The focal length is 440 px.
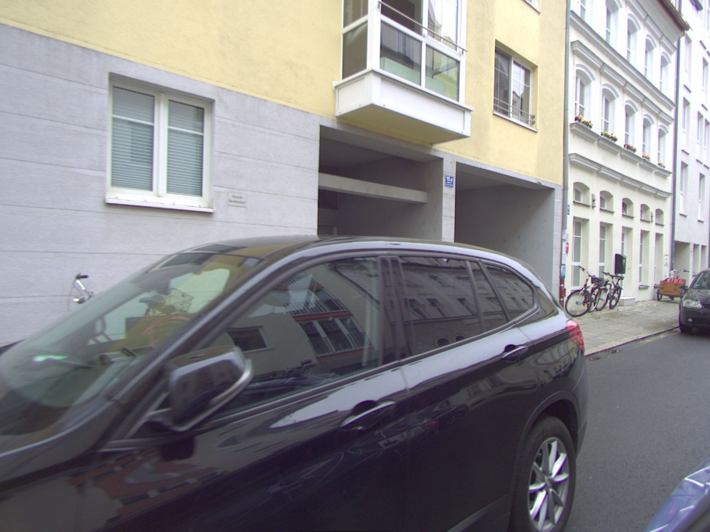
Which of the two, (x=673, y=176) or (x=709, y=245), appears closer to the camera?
(x=673, y=176)

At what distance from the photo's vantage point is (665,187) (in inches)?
679

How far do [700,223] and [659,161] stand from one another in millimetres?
6969

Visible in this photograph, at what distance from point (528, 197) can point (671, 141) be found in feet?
34.9

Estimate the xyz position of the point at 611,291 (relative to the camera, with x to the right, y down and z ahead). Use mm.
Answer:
(7273, 690, 12578)

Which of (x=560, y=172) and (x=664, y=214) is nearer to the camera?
(x=560, y=172)

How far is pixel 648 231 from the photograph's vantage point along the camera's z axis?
16612mm

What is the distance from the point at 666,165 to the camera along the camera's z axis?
17.3 m

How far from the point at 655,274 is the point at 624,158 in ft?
16.8

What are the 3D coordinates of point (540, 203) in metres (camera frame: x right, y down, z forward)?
(4.79, -1.54, 11.35)

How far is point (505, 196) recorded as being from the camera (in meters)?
12.0

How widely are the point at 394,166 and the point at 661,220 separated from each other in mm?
14533

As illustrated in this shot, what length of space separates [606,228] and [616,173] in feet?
5.60

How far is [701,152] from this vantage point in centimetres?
2170

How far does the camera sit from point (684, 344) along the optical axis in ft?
27.5

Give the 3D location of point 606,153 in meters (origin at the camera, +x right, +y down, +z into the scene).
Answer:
(7.60, -3.25, 13.35)

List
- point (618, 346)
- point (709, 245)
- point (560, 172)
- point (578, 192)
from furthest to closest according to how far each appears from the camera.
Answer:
point (709, 245)
point (578, 192)
point (560, 172)
point (618, 346)

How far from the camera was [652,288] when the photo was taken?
54.1 ft

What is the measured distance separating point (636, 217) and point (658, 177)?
2.95 meters

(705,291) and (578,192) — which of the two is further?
(578,192)

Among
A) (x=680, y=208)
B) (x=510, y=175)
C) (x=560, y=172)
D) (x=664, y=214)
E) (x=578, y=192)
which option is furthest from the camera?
(x=680, y=208)

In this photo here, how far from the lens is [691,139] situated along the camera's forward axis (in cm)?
2013

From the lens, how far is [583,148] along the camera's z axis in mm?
12242
